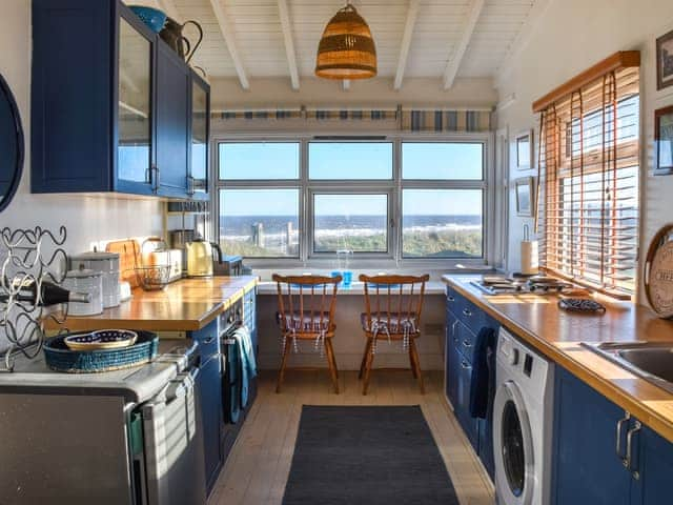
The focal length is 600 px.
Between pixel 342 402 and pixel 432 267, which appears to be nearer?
pixel 342 402

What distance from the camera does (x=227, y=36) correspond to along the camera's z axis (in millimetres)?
4098

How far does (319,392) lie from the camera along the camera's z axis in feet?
14.0

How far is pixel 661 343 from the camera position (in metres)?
1.91

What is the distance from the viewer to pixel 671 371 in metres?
1.85

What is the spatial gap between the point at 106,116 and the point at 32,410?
1198 mm

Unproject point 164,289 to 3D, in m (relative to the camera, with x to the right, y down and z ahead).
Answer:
(-0.95, 0.21, 3.32)

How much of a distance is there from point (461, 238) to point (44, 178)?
11.6 feet

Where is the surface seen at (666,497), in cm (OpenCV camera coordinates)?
(69, 51, 125)

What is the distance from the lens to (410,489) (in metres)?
2.81

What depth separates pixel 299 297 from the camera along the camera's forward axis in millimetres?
4625

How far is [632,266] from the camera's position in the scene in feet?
8.84

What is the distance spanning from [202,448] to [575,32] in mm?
2879

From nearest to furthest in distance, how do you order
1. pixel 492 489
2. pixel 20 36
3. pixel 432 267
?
1. pixel 20 36
2. pixel 492 489
3. pixel 432 267

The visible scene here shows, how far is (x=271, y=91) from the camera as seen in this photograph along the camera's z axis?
4918 mm

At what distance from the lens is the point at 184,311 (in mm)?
2553

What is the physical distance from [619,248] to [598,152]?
564 mm

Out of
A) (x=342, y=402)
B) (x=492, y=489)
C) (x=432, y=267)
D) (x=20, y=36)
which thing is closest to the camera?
(x=20, y=36)

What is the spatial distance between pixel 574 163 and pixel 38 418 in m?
2.89

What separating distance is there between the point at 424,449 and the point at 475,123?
110 inches

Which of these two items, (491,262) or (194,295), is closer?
(194,295)

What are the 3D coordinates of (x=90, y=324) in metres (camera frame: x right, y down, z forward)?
(-0.97, 0.29, 2.37)

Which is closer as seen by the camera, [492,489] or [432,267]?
[492,489]
